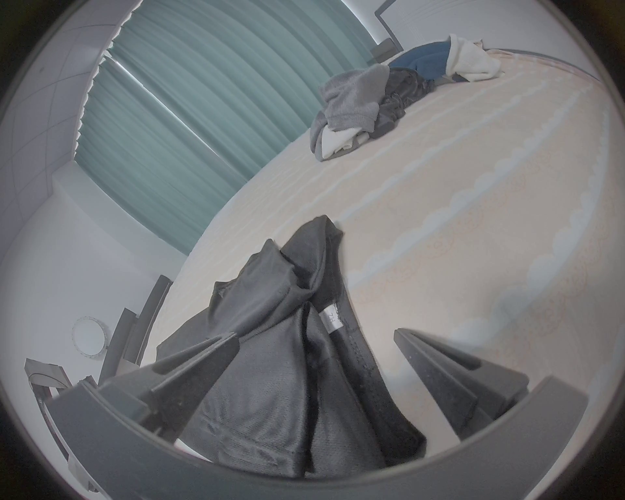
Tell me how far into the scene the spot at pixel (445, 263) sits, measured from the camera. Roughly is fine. It's roughly 9 centimeters from the lens.
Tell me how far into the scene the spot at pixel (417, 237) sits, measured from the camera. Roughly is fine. It's roughly 11 centimeters from the lens.
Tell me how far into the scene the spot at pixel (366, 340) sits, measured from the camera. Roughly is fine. It's roughly 10 centimeters from the lens.
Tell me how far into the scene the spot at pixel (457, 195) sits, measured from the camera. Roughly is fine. It's roughly 10 centimeters from the lens.
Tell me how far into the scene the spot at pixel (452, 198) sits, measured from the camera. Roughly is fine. It's roughly 11 centimeters from the lens.
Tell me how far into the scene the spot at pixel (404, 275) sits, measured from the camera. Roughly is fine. It's roughly 10 centimeters from the lens.
